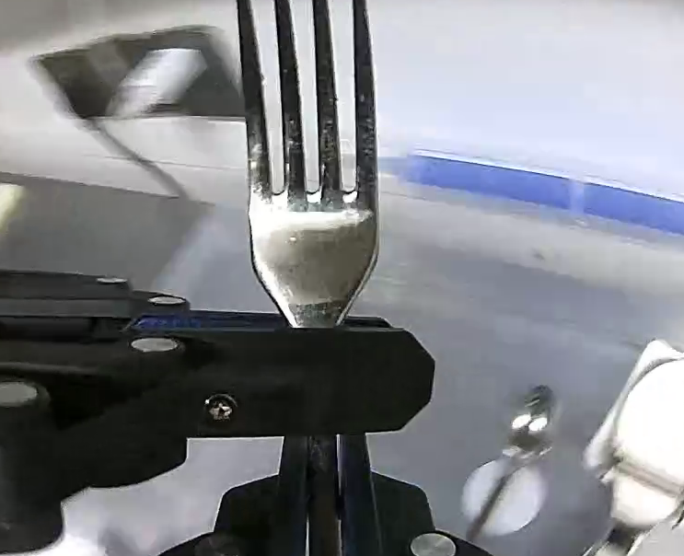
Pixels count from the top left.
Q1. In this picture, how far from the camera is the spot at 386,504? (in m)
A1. 0.092 meters

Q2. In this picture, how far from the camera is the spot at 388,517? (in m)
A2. 0.088 meters

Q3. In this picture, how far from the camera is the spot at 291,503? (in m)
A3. 0.094 meters

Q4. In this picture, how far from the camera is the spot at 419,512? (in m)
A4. 0.090 meters

